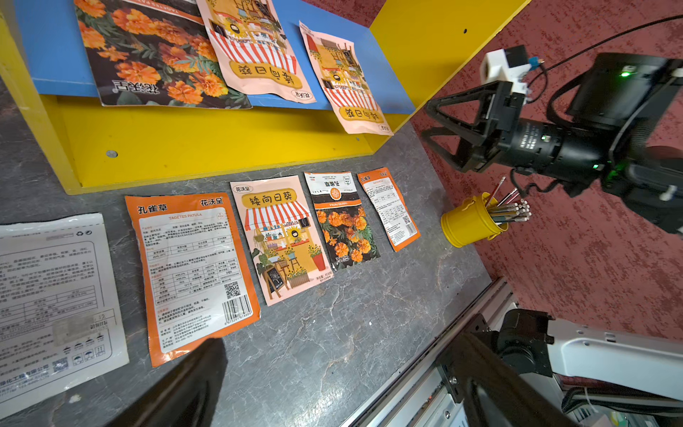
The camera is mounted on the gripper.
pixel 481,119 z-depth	273mm
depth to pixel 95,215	252mm
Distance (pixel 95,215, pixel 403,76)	515mm
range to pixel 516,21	592mm
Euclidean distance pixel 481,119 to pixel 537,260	553mm
